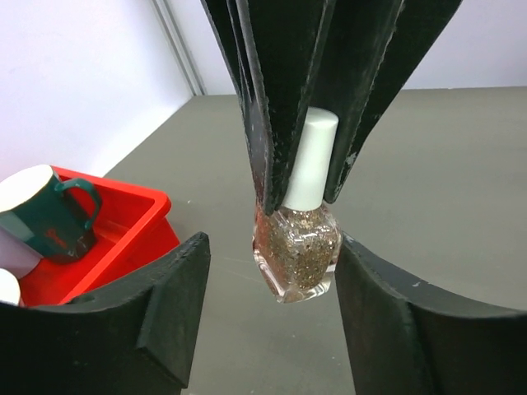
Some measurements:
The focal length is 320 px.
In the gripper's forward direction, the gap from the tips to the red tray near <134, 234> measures 9 centimetres.
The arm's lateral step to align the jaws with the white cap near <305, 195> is 1 centimetre to the right.
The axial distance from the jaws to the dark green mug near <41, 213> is 14 centimetres.
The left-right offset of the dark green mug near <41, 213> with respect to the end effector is 26 centimetres to the left.
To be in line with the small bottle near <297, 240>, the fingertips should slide 1 centimetre to the right.
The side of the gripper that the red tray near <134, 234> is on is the left.
